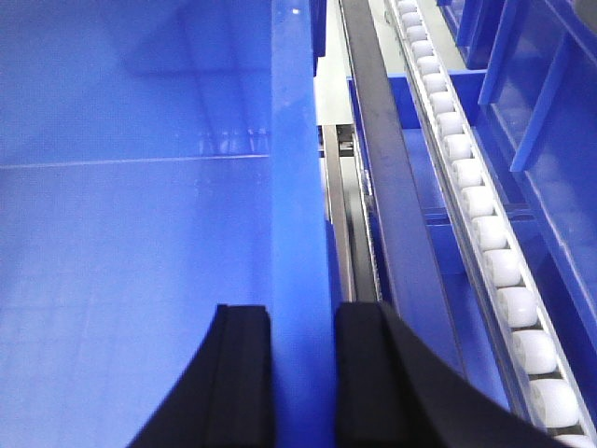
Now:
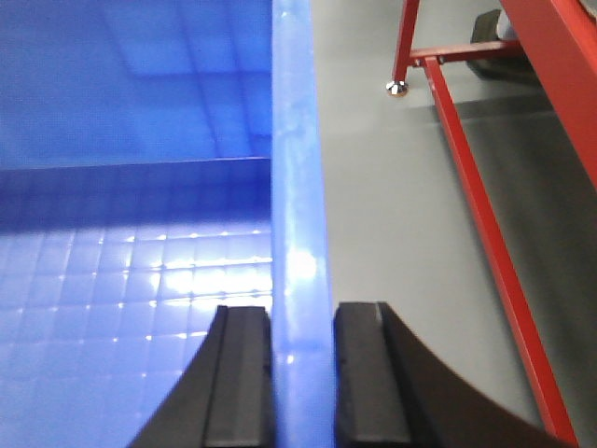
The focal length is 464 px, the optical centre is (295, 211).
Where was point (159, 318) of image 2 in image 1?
[153, 321]
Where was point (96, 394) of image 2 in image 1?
[90, 398]
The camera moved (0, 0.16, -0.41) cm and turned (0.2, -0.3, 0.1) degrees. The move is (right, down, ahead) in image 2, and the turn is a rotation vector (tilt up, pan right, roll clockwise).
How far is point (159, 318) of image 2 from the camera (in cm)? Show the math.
Same point in image 1: (153, 321)
Lens distortion: small
With the camera's turn undone = (153, 321) rotated by (-0.2, 0.3, -0.1) degrees = (156, 323)
Shift in y = 323 - 318 = 5 px, too small to triangulate
Estimated depth: about 27.2 cm
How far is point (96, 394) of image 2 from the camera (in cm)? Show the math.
Same point in image 1: (90, 398)
Lens distortion: small
With the camera's turn undone = (90, 398) rotated by (-0.2, 0.3, -0.1) degrees = (93, 400)
Shift in y = 400 - 394 = 6 px, too small to triangulate
Estimated depth: about 26.0 cm
